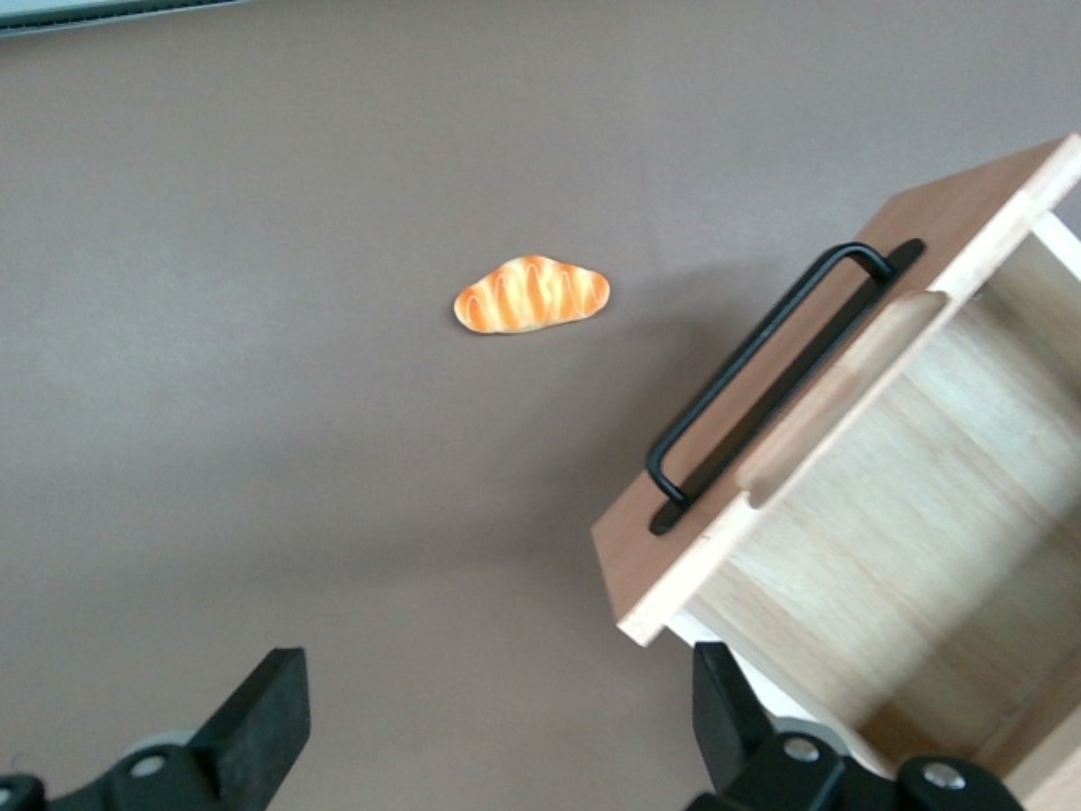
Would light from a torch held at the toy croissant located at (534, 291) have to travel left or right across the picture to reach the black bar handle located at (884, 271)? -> right
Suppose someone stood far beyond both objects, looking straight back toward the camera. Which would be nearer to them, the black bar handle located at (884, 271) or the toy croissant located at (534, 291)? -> the toy croissant
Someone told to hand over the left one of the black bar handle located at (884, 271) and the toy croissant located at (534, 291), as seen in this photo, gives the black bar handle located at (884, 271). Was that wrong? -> yes
